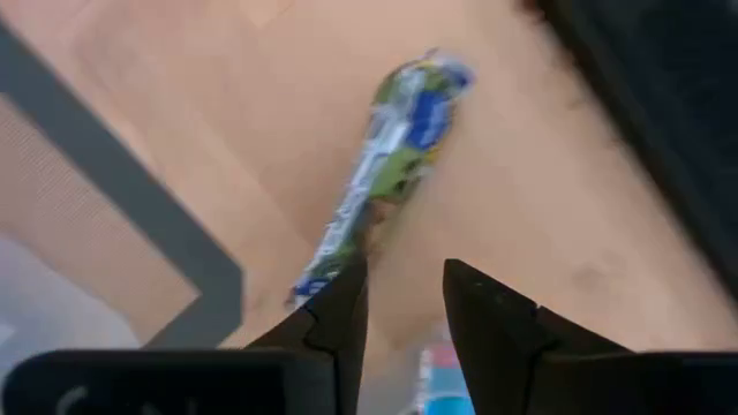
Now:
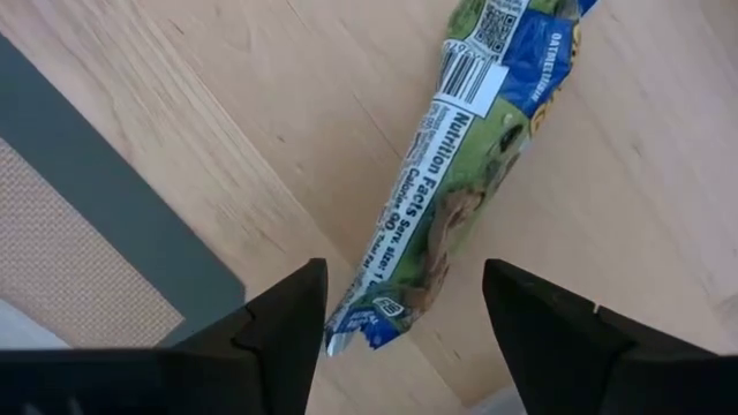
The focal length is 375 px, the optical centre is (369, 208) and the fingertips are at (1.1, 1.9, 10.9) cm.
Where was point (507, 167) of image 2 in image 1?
[412, 186]
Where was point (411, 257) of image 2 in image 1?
[348, 239]
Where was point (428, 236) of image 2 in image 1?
[359, 226]
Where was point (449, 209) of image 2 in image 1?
[373, 210]
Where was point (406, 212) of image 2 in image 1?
[344, 212]
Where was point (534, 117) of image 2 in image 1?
[429, 152]
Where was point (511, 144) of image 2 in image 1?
[412, 170]
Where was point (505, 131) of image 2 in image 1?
[408, 162]
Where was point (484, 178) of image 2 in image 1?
[396, 191]
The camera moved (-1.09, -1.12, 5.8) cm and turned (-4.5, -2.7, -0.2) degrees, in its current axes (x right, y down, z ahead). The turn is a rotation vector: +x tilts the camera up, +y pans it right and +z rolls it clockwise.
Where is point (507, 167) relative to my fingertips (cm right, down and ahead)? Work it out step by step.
Match in image 1: (412, 186)
Lens distortion: small
Corrected for the turn = (412, 186) rotated by (4.5, 2.7, 0.2) degrees = (431, 156)
Parallax in x = 431 - 507 = -76 px
Pixels from centre = 431 - 369 = 62 px
Depth = (focal length * move right - pixels from centre * move ahead) / parallax = (375 * (-1.09) - 62 * 5.8) / (-76) = (-408.75 - 359.6) / (-76) = -768.35 / (-76) = 10.1 cm
Right of the camera = (x - centre x) * depth / focal length = (507 - 369) * 10.1 / 375 = 3.7 cm
Down from the camera = (y - centre y) * depth / focal length = (167 - 208) * 10.1 / 375 = -1.1 cm
Offset = (right, down, depth) - fingertips = (3.7, -1.1, 10.1) - (1.1, 1.9, 10.9) = (2.6, -3.0, -0.8) cm
Between the fingers? no
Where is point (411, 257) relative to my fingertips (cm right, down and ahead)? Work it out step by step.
Match in image 1: (348, 239)
Lens distortion: small
Corrected for the turn = (348, 239) rotated by (4.5, 2.7, 0.2) degrees = (366, 209)
Parallax in y = 209 - 257 = -48 px
Pixels from centre = 209 - 208 = 1 px
Depth = (focal length * move down - pixels from centre * move ahead) / parallax = (375 * (-1.12) - 1 * 5.8) / (-48) = (-420 - 5.8) / (-48) = -425.8 / (-48) = 8.9 cm
Right of the camera = (x - centre x) * depth / focal length = (411 - 369) * 8.9 / 375 = 1.0 cm
Down from the camera = (y - centre y) * depth / focal length = (257 - 208) * 8.9 / 375 = 1.2 cm
Offset = (right, down, depth) - fingertips = (1.0, 1.2, 8.9) - (1.1, 1.9, 10.9) = (-0.1, -0.7, -2.0) cm
Between the fingers? maybe
